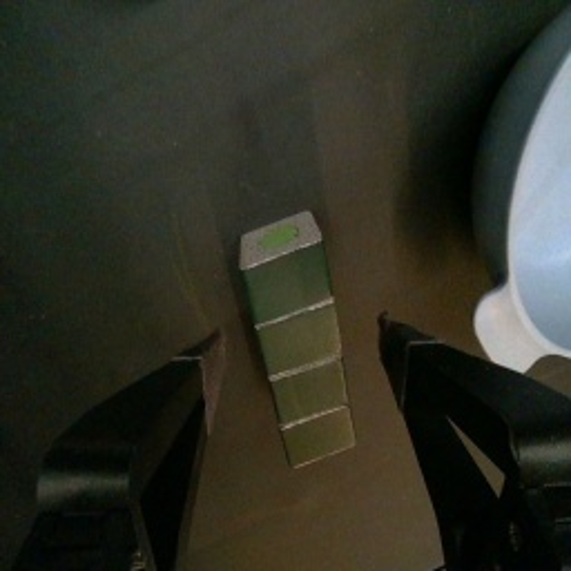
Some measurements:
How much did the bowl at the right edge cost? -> I can't tell the bowl's price from the photo.
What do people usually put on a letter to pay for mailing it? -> A postage stamp
Find the distance between the point at (34, 217) and the camera. -> about 173 millimetres
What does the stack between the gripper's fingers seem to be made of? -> It seems to be made of shiny metal blocks.
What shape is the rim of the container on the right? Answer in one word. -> Round
Would you say the spot at (295, 337) sits under 70 millimetres away from the camera? Reply YES or NO. -> NO
